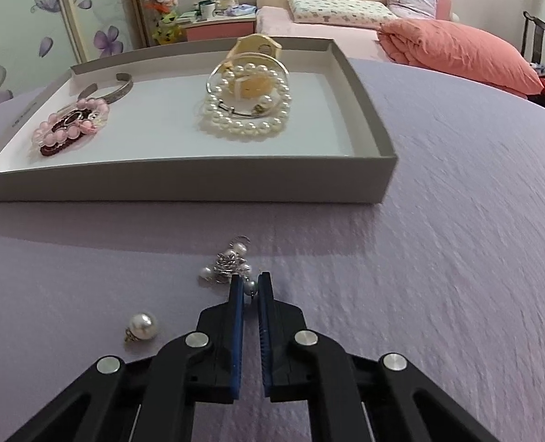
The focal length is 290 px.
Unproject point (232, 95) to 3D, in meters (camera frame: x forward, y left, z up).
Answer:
(0.224, 0.033, 0.105)

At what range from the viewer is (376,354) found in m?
0.110

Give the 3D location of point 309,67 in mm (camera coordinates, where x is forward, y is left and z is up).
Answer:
(268, -41, 159)

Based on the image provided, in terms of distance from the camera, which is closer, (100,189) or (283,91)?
(100,189)

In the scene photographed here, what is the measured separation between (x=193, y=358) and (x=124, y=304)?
7.5 cm

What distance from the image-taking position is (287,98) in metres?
0.206

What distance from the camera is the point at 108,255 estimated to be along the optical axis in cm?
13.8

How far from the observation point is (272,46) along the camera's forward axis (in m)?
0.238

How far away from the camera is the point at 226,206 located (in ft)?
0.522

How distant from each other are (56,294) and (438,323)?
199 millimetres

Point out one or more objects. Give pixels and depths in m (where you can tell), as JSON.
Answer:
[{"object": "loose pearl earring", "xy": [142, 325], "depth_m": 0.110}, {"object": "small silver-and-pearl cluster earring", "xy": [228, 266], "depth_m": 0.133}, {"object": "pearl bracelet", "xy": [247, 110]}, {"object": "pink bead bracelet", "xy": [70, 131]}, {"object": "tabletop", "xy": [461, 235], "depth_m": 0.146}]

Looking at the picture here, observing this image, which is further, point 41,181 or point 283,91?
point 283,91

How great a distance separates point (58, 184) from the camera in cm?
14.5

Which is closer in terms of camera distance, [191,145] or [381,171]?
[381,171]

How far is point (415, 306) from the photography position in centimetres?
12.2

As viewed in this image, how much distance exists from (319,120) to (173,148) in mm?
112

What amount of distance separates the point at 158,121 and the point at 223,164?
122mm

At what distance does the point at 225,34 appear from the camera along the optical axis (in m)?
1.505
